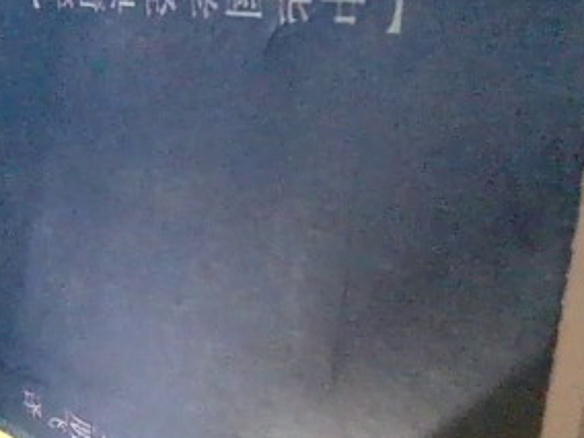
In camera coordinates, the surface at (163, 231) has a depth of 9cm.
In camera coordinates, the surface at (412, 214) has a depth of 7cm.
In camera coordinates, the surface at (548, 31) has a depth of 7cm.
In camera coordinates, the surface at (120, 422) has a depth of 11cm.
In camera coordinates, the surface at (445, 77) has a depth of 7cm.
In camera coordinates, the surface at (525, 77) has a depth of 7cm.
